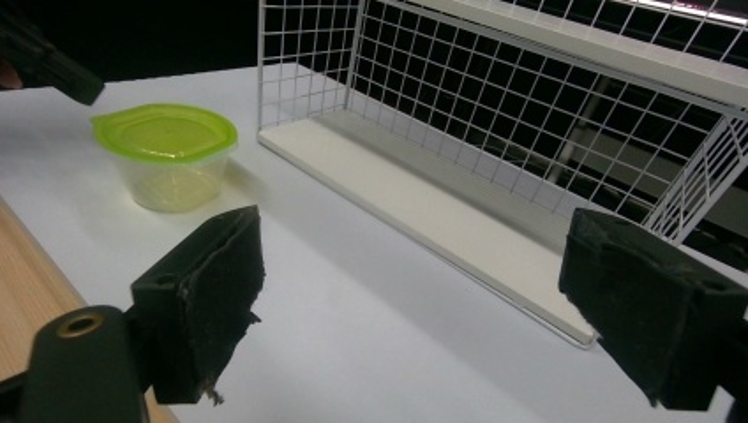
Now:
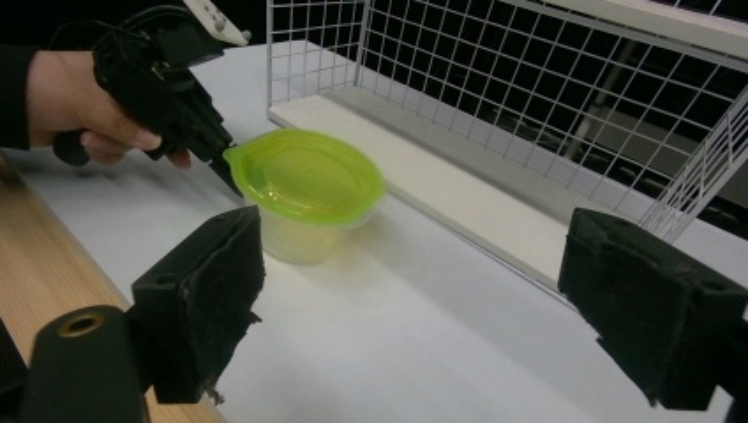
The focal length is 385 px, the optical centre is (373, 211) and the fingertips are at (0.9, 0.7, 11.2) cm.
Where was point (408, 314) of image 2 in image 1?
[391, 337]
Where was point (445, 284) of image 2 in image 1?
[430, 309]
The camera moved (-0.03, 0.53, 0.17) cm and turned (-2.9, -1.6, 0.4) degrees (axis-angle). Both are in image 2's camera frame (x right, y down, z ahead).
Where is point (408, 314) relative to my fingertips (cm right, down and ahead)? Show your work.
Match in image 1: (391, 337)
Lens distortion: small
Corrected for the turn = (391, 337) rotated by (2.9, 1.6, -0.4) degrees = (402, 316)
Shift in x = 402 - 408 = -6 px, too small to triangulate
Estimated depth ≈ 26.8 cm
Right of the camera = (x - centre x) · depth / focal length = (408 - 373) · 26.8 / 385 = 2.4 cm
Down from the camera = (y - centre y) · depth / focal length = (314 - 211) · 26.8 / 385 = 7.2 cm
Offset = (right, down, depth) - fingertips = (2.4, 7.2, 26.8) - (0.9, 0.7, 11.2) = (1.5, 6.5, 15.6) cm
Between the fingers? no
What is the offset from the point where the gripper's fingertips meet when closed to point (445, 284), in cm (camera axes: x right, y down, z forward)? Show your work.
Match in image 1: (430, 309)
Lens distortion: small
Corrected for the turn = (430, 309) rotated by (2.9, 1.6, -0.4) degrees = (441, 288)
Shift in x = 441 - 445 = -4 px, too small to triangulate
Estimated depth ≈ 29.7 cm
Right of the camera = (x - centre x) · depth / focal length = (445 - 373) · 29.7 / 385 = 5.6 cm
Down from the camera = (y - centre y) · depth / focal length = (284 - 211) · 29.7 / 385 = 5.6 cm
Offset = (right, down, depth) - fingertips = (5.6, 5.6, 29.7) - (0.9, 0.7, 11.2) = (4.7, 4.9, 18.5) cm
Between the fingers? no
